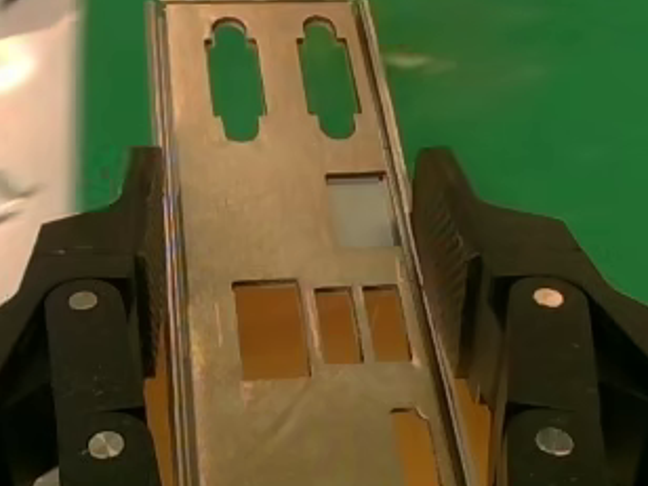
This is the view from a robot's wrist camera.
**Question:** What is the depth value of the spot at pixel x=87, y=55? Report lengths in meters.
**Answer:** about 0.574 meters

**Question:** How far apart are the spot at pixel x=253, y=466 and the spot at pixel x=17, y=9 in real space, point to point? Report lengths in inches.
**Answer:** about 65.3 inches

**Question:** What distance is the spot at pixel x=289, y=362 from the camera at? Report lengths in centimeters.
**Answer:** about 14.5 centimeters

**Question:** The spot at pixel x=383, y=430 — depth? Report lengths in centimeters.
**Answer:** about 14.0 centimeters

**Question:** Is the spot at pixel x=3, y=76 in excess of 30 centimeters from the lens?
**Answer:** yes

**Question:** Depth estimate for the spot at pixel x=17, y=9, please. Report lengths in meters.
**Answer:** about 1.627 meters

